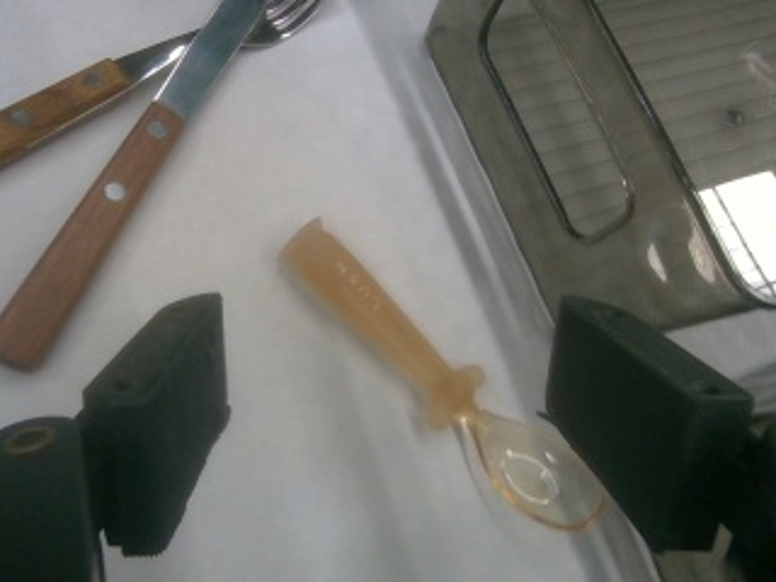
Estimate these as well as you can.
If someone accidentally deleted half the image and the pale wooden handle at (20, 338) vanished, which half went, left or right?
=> left
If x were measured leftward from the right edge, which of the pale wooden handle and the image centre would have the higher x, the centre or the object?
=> the object
